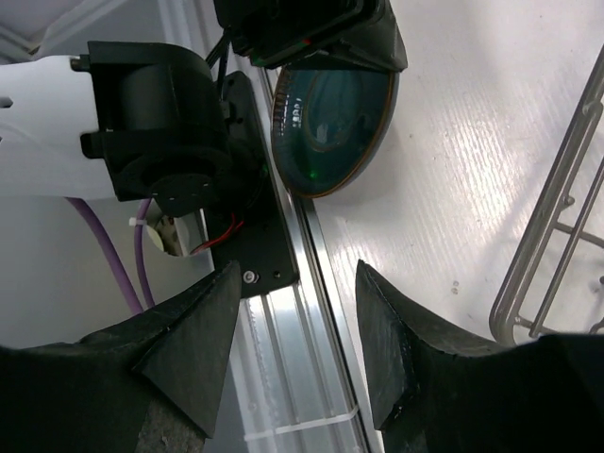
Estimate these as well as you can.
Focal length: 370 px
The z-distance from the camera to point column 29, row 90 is 171 mm.
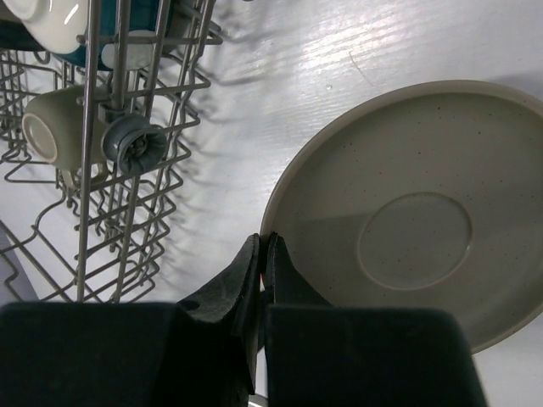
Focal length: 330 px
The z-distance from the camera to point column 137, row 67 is 230 mm.
